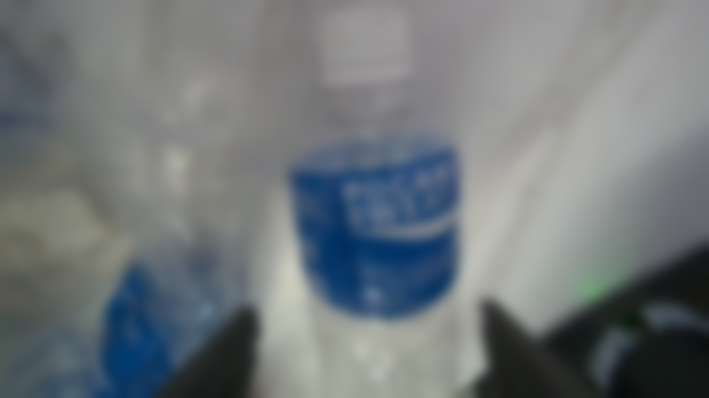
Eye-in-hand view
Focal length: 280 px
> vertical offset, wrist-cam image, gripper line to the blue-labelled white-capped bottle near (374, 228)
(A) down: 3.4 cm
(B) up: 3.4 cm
B
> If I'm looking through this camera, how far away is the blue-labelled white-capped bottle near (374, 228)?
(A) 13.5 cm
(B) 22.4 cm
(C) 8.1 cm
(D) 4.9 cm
C
